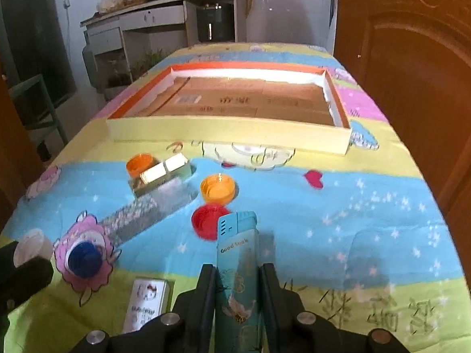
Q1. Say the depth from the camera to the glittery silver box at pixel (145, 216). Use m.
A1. About 0.194m.

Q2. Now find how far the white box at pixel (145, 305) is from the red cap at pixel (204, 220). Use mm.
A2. About 82mm.

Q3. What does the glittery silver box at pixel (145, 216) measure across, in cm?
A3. About 2.7cm.

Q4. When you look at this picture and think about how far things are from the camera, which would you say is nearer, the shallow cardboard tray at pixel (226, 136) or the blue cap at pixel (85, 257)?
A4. The blue cap.

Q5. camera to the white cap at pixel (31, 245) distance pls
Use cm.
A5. About 11.0cm.

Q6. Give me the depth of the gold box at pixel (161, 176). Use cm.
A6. About 22.0cm.

